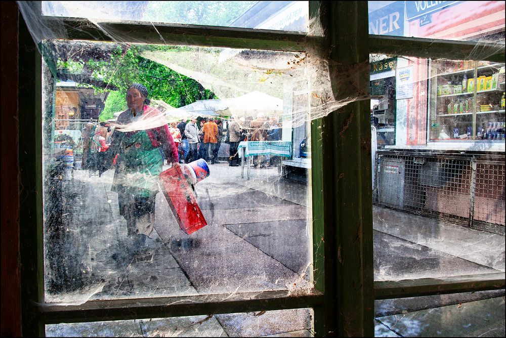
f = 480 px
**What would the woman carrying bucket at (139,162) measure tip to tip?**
I'd put the woman carrying bucket at (139,162) at 1.60 metres.

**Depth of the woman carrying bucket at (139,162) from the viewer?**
4.62 metres, roughly.

